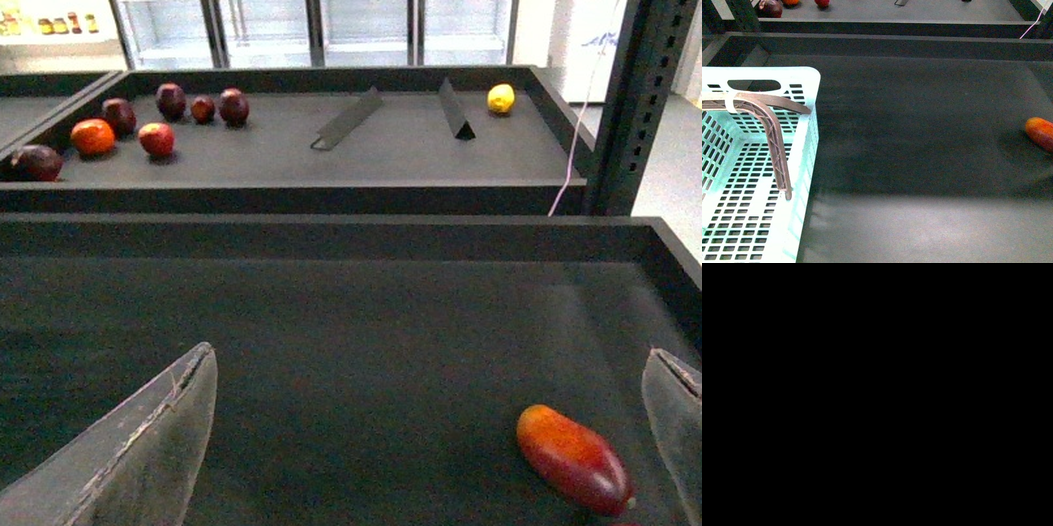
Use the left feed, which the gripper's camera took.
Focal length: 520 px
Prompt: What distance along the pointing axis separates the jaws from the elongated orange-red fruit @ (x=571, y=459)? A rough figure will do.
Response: 0.24 metres.

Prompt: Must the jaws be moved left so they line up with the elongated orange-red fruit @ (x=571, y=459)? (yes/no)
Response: No.

